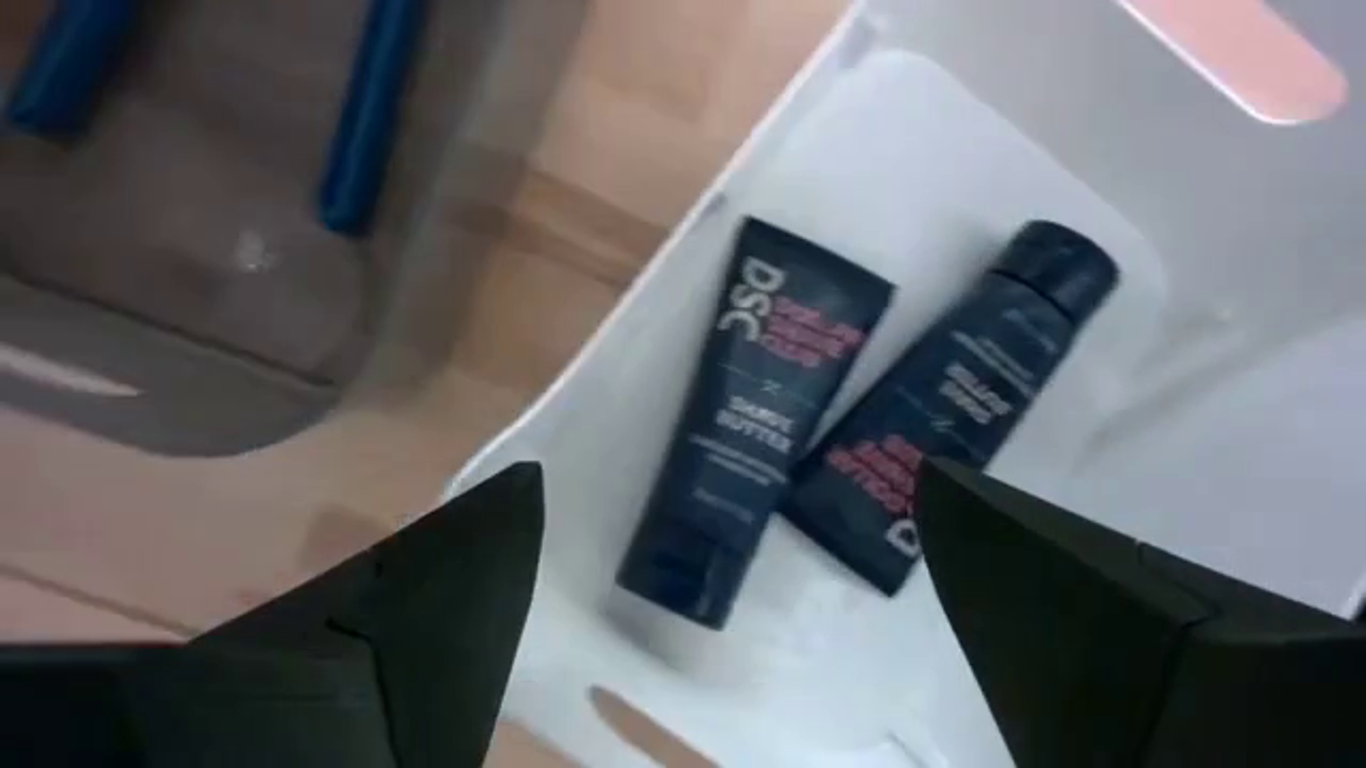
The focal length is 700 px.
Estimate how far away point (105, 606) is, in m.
0.173
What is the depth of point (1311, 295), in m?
0.161
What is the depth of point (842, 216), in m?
0.196
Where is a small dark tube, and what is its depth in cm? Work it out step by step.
Pixel: (803, 299)
Opposite edges: (648, 597), (823, 248)
Size in pixels = sqrt((823 - 648)^2 + (597 - 248)^2) = 390 px
Actual size: about 10.2 cm
Distance = focal length * actual size / size in pixels = 700 * 10.2 / 390 = 18.3 cm
